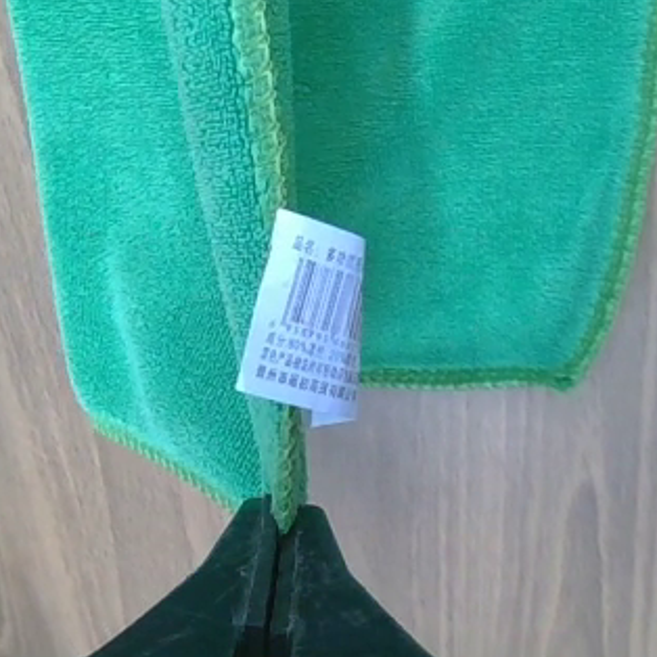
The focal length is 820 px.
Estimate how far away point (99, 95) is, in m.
0.180
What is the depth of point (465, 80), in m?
0.176
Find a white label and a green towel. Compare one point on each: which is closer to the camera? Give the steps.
White label: pixel (300, 358), depth ≈ 13.5 cm
Green towel: pixel (434, 86), depth ≈ 17.8 cm
Depths: 13.5 < 17.8
Answer: white label
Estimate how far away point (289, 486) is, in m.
0.139
